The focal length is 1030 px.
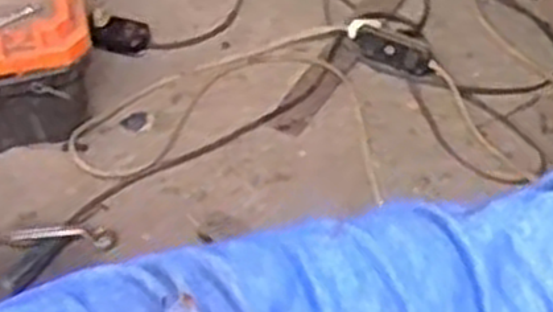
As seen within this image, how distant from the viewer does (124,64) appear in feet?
4.64

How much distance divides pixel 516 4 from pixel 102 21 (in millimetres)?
634

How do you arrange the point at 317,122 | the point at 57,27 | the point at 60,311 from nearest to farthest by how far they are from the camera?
the point at 60,311 < the point at 57,27 < the point at 317,122

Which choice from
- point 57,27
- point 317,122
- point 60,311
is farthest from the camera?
point 317,122

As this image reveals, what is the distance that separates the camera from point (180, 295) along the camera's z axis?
1.067 feet

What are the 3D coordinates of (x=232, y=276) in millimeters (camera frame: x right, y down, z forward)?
(-14, 39, 330)

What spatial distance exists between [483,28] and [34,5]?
659 mm

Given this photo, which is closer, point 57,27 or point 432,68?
point 57,27

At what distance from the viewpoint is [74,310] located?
0.33 metres

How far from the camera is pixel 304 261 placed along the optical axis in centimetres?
33.3

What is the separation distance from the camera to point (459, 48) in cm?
148.1

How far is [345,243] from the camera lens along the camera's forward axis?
342 millimetres

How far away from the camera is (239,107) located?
4.580ft

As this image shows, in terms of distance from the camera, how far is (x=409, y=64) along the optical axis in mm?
1427

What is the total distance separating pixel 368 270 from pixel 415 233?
0.070 feet

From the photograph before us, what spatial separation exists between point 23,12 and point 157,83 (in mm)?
246

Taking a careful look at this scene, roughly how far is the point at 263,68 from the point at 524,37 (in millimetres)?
390

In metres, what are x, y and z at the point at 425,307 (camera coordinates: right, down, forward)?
(0.047, 0.048, 0.326)

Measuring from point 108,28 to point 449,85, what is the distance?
0.48m

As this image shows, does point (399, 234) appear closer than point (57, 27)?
Yes

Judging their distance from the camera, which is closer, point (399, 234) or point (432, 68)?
point (399, 234)

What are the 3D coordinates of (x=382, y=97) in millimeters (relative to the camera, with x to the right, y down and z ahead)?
(146, -81, 1422)

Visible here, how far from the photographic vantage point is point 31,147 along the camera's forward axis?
1.32 meters
